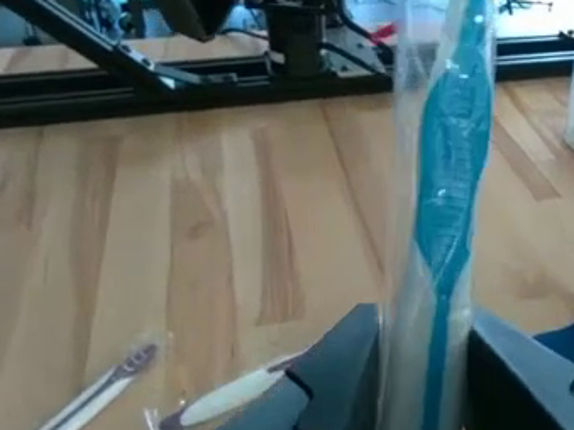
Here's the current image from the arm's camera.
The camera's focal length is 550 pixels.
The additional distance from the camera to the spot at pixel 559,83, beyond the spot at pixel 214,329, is 0.226 meters.
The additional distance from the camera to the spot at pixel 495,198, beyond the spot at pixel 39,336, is 0.072 meters.
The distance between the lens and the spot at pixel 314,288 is 0.365 meters.
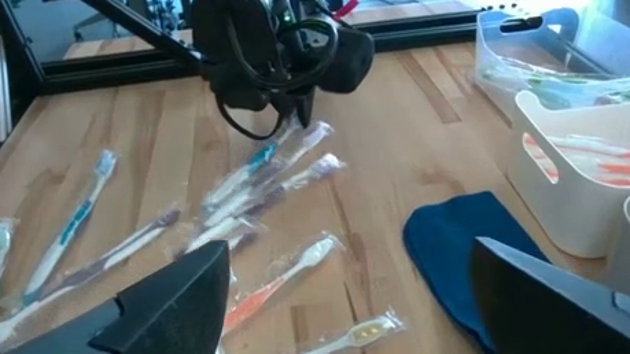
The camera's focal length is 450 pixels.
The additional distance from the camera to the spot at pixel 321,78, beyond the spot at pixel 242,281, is 0.066 meters.
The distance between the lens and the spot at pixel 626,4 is 2.892 meters.
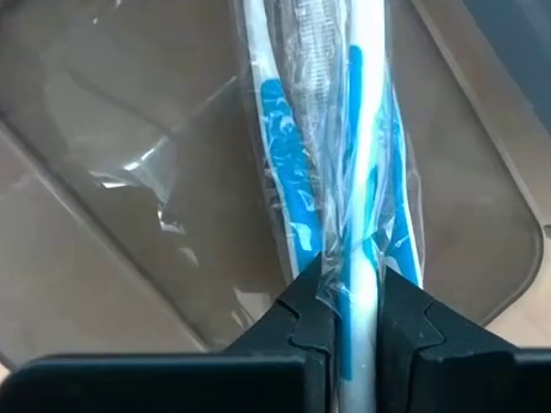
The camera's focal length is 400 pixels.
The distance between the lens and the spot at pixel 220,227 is 0.128 meters.
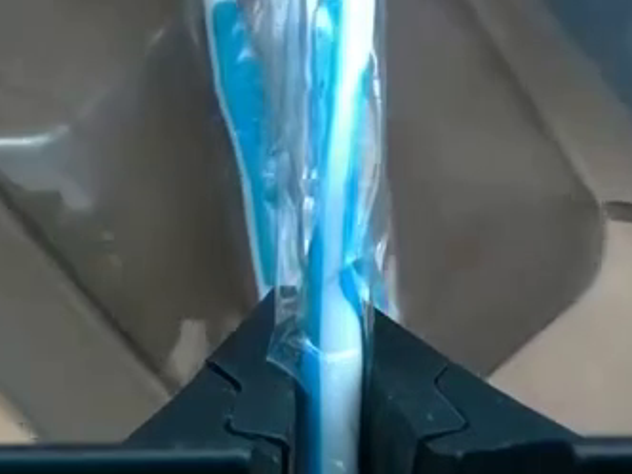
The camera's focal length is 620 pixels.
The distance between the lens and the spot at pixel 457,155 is 0.162 meters.
